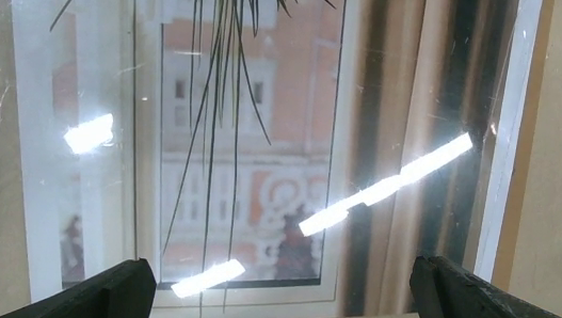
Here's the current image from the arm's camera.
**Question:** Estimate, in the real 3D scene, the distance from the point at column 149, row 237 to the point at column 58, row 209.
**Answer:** Roughly 5.0 cm

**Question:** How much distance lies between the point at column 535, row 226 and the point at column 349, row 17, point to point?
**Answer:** Roughly 20.5 cm

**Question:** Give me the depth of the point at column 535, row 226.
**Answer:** Roughly 32.1 cm

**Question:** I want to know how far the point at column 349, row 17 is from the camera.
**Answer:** Roughly 26.5 cm

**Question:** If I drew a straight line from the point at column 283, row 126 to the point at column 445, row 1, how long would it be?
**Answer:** Roughly 12.3 cm

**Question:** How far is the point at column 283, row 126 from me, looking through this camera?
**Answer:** Roughly 26.9 cm

